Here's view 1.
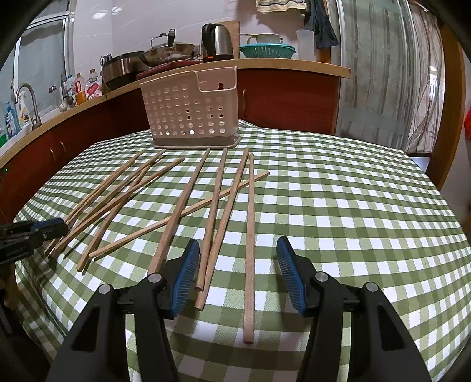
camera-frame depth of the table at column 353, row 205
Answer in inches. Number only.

7

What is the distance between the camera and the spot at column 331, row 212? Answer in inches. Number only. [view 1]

7

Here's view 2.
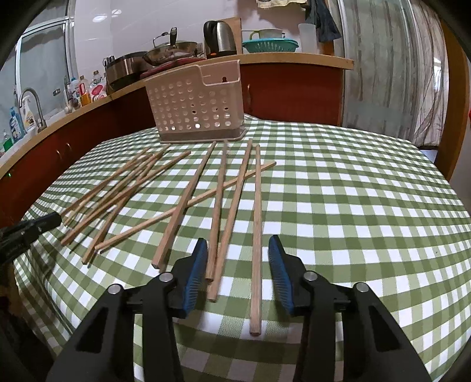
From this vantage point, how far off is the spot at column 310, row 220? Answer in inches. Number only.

6

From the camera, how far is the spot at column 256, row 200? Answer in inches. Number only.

7

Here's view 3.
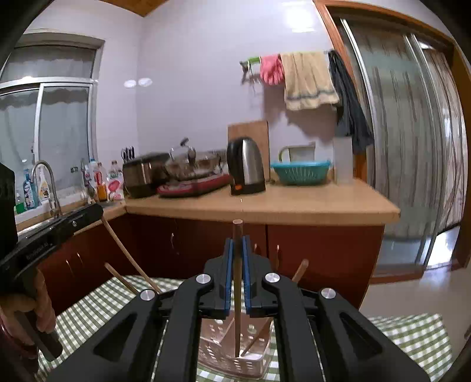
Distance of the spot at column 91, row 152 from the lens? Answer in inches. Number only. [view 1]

16

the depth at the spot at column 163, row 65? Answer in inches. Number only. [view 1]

25

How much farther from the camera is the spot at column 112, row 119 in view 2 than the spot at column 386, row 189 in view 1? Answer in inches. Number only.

22

